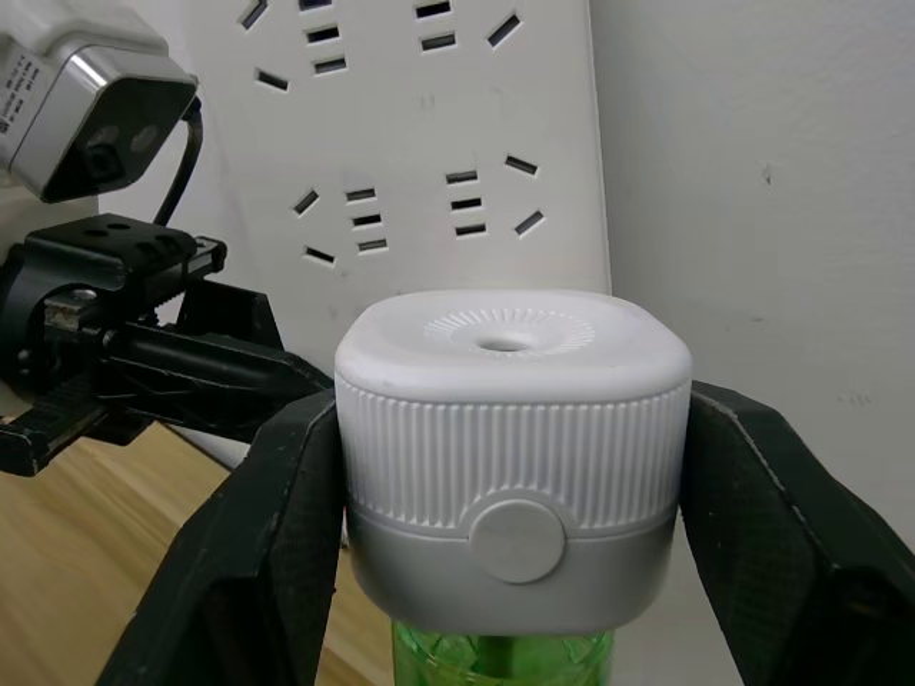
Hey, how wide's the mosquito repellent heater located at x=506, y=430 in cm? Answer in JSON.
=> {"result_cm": 5.0}
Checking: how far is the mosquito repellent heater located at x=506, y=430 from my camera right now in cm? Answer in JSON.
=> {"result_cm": 7.3}
